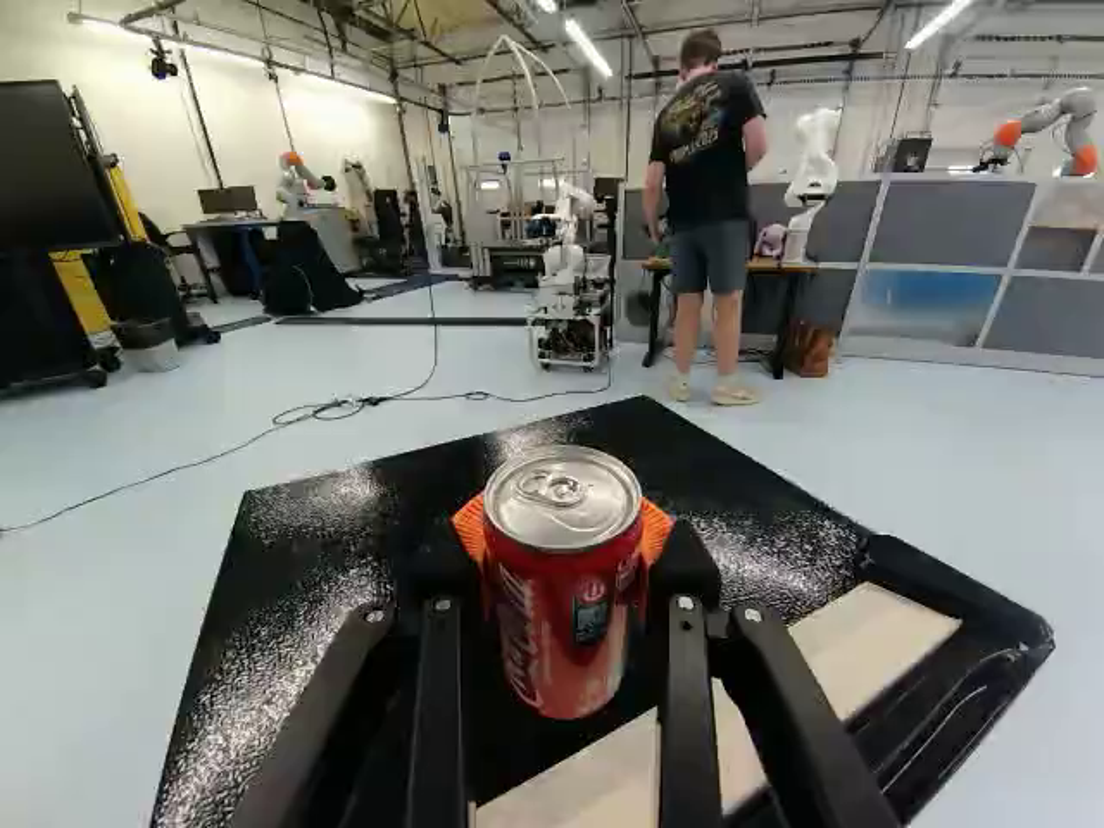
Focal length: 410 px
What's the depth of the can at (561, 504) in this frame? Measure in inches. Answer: 5.4
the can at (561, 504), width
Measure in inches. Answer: 2.0
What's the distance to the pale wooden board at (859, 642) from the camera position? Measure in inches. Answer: 9.6
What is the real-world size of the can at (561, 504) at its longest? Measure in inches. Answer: 4.5
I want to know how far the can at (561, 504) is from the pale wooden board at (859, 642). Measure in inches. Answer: 9.0
